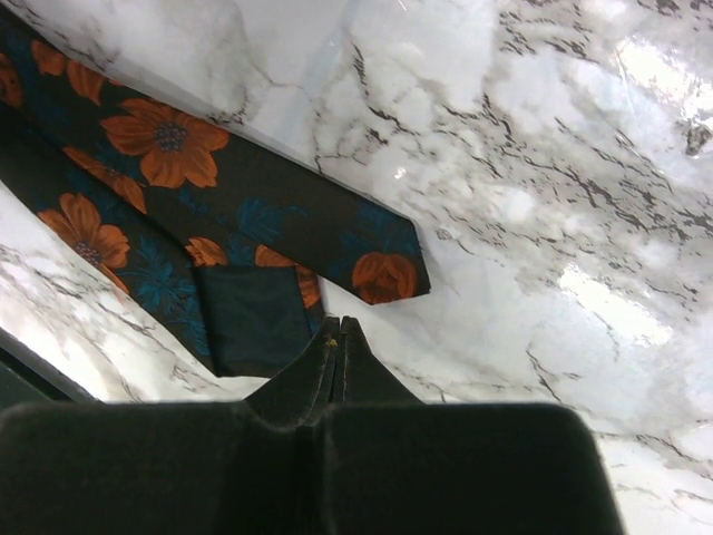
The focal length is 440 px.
Give the depth of point <660, 437> relative to the camera. (Unit: cm) Answer in a sentence. Answer: Point <660, 437> is at a depth of 14.8 centimetres.
Point <484, 136> is how far from the camera (cm)? Answer in a sentence. Answer: The distance from the camera to point <484, 136> is 12.6 centimetres.
Calculate the distance from point <660, 437> to point <427, 172>. (Unit: cm) Tell me briefly. Answer: Straight-line distance, point <660, 437> to point <427, 172>: 12.1 centimetres.
What is the depth value of point <427, 172> (cm)? Answer in a sentence. Answer: Point <427, 172> is at a depth of 13.5 centimetres.
